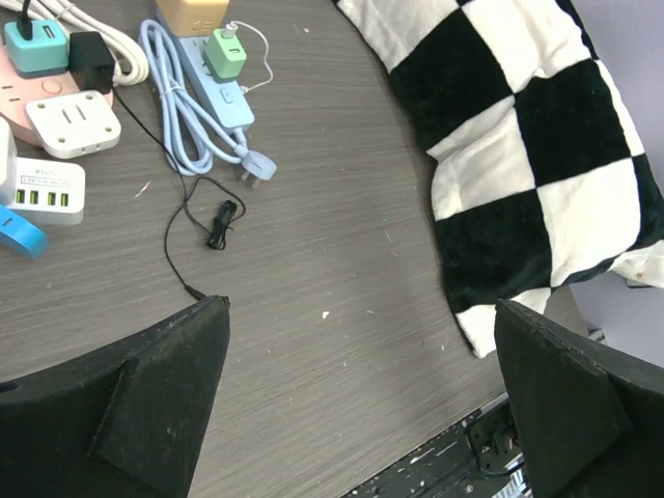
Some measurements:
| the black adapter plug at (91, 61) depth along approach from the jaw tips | 30.1 cm. |
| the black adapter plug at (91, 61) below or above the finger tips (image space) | Above. |
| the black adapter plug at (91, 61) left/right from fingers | 24.3 cm to the left. |
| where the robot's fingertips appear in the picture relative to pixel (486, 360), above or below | Above. |
